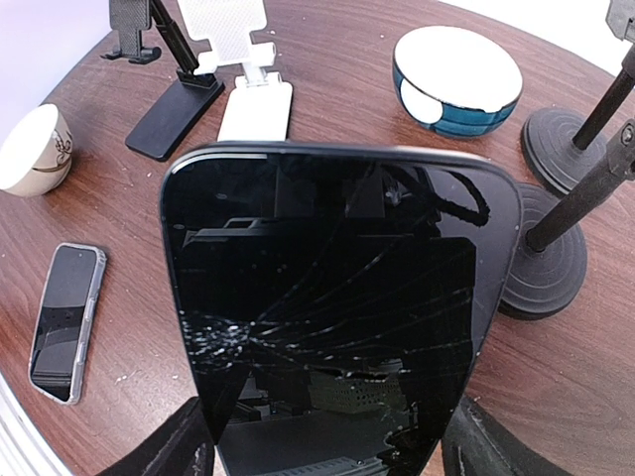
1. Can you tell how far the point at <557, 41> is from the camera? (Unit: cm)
Estimated at 34.8 centimetres.
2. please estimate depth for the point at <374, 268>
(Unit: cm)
It's roughly 6.5 centimetres from the lens.
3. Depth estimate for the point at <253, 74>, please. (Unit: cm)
Looks like 29.0 centimetres.
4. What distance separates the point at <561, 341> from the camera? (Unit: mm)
Maybe 204 millimetres.
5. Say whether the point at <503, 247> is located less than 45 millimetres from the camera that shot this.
nope
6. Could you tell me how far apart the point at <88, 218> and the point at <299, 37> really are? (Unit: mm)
Roughly 319 millimetres.
